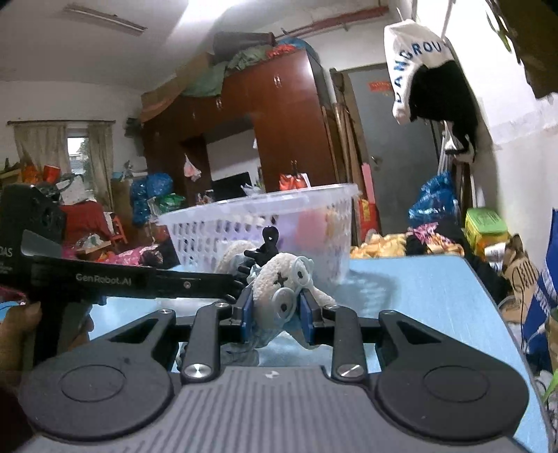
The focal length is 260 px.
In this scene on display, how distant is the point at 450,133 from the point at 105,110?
437.5 centimetres

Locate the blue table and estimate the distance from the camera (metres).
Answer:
(418,289), 0.277 metres

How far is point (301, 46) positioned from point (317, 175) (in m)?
1.532

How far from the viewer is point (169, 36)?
8.134 ft

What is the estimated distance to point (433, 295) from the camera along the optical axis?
0.837 ft

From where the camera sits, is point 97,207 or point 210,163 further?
point 210,163

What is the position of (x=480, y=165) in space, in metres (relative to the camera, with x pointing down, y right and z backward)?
(-0.359, 1.077, -1.031)

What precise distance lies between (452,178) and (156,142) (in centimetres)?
361.4

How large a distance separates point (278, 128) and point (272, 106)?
264mm

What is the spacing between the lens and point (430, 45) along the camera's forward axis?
951 millimetres

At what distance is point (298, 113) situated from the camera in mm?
2429

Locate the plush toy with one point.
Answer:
(279, 282)

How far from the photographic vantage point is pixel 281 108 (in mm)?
2483

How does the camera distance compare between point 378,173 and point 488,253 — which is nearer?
point 488,253

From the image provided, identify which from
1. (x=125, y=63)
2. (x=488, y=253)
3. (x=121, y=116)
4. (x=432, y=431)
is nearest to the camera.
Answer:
(x=432, y=431)

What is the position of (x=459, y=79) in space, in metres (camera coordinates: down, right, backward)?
(-0.792, 0.936, -0.910)

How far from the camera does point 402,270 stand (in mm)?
341

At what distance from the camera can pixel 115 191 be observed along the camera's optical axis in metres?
3.240

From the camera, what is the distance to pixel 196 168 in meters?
3.371
